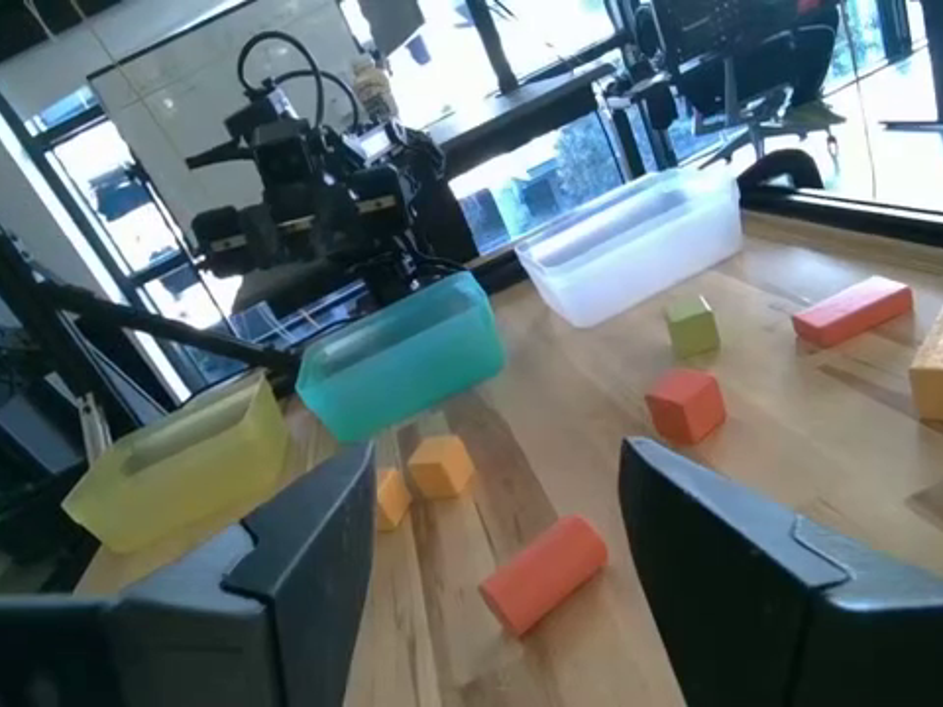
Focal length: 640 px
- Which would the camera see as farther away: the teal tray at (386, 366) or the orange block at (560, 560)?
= teal tray
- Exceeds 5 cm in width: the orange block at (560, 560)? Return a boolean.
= False
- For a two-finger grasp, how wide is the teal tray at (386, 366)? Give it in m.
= 0.18
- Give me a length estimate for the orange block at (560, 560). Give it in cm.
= 6
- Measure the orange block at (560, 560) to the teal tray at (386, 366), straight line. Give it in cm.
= 28
